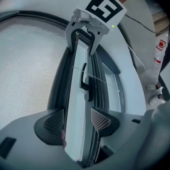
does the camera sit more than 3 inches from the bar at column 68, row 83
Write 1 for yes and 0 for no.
1
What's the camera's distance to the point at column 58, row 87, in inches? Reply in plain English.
Looking through the camera, the point at column 58, row 87 is about 3.8 inches away.
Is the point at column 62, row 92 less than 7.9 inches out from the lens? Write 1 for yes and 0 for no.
1
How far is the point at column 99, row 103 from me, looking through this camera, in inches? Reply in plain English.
The point at column 99, row 103 is at a depth of 7.5 inches.
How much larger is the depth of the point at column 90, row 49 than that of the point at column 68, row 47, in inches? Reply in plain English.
The point at column 90, row 49 sits deeper in the scene than the point at column 68, row 47, by 1.1 inches.
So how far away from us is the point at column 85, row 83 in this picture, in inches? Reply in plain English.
The z-distance from the camera to the point at column 85, row 83 is 8.4 inches.
